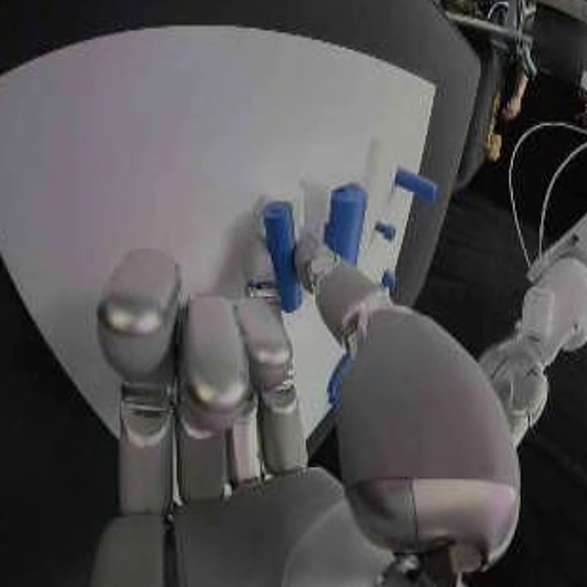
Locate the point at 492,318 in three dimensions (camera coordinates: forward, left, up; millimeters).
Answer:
(1196, -1149, -89)

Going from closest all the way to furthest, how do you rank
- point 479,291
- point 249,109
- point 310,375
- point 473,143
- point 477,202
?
point 249,109 < point 310,375 < point 473,143 < point 479,291 < point 477,202

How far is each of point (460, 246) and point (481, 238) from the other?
327mm

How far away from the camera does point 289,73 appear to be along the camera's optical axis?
0.115 m

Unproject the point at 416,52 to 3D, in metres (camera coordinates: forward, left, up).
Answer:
(0.196, -0.118, 0.196)

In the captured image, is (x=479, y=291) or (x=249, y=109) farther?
(x=479, y=291)

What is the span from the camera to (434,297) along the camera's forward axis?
1280 millimetres

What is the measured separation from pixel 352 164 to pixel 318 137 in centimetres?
4.7

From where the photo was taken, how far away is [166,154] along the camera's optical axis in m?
0.089

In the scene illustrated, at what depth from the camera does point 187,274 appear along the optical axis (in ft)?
0.384

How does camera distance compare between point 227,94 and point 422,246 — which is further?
point 422,246

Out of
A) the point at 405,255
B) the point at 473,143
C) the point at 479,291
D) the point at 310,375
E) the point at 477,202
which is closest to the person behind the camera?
the point at 310,375

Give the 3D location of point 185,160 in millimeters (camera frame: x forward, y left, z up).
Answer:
(96, 45, 45)

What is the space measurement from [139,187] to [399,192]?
0.273 metres

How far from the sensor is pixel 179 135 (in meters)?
0.090

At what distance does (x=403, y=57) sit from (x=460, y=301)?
4.596ft

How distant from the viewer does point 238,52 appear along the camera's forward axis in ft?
0.304

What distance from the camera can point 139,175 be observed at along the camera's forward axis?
84 millimetres

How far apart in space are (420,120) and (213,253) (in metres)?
0.276

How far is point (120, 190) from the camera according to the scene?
0.080 metres

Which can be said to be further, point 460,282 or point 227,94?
point 460,282

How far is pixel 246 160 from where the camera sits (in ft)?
0.389

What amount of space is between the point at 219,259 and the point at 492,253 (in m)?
2.181
